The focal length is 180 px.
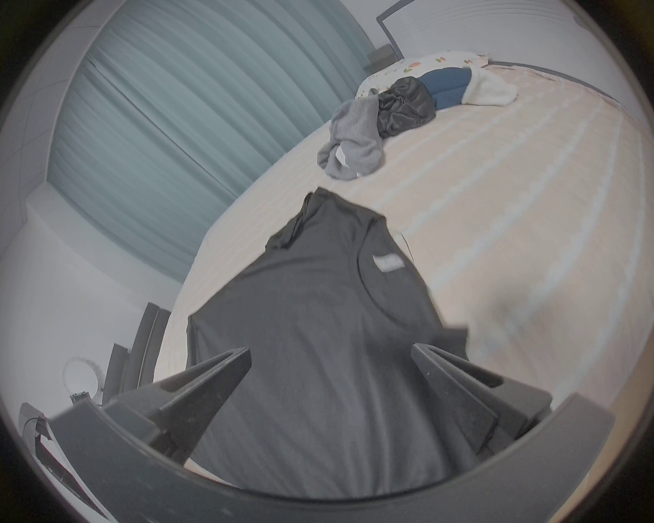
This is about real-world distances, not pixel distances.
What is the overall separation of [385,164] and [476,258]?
0.25 metres

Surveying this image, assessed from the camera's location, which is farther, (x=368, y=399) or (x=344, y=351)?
(x=344, y=351)

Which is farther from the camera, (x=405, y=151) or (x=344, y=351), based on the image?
(x=405, y=151)

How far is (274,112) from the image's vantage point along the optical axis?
109.9 centimetres

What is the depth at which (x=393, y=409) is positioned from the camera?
0.375ft

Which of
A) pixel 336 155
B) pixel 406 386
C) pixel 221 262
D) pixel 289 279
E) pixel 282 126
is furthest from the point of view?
pixel 282 126

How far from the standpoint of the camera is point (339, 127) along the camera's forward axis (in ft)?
1.10

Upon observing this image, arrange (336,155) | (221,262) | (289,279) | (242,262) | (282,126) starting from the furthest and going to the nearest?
1. (282,126)
2. (221,262)
3. (242,262)
4. (336,155)
5. (289,279)

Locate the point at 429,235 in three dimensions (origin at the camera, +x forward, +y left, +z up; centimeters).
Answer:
(18.6, -11.9, 3.1)

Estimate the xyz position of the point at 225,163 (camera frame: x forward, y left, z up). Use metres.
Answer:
(1.288, 0.884, 0.856)

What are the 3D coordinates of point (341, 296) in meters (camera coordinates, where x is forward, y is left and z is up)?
(0.210, -0.017, -0.041)

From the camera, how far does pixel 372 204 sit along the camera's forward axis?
10.61 inches

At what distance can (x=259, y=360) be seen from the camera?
0.23 metres

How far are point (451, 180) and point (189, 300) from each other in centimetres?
91.2

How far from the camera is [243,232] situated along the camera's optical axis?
1.920ft

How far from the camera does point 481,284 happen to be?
12.8 centimetres

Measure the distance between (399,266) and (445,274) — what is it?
0.161 ft

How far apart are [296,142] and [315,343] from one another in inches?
61.62

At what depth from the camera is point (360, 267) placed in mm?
217

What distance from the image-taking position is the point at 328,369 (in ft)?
0.55

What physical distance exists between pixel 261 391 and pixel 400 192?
349mm

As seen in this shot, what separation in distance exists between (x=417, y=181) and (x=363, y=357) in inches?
9.92

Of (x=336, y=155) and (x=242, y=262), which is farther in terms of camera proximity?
(x=242, y=262)
